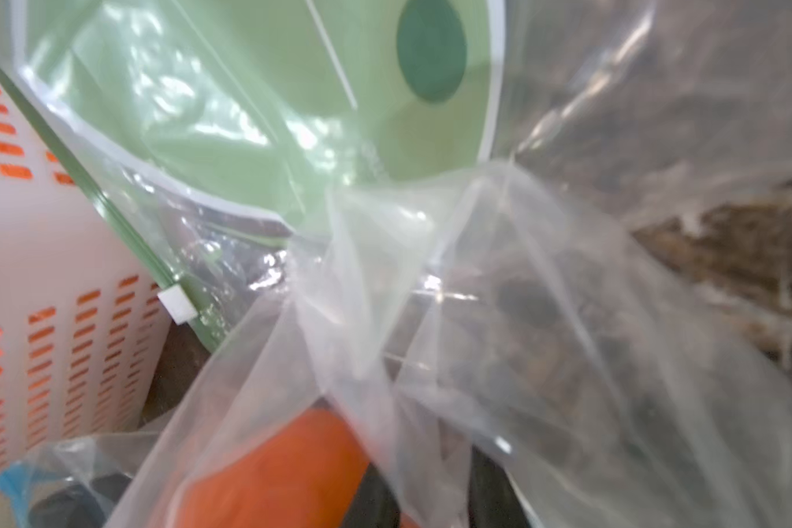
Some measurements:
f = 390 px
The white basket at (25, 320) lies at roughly 4.8 inches from the camera.
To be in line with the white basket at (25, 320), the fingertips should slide 5.1 inches left.
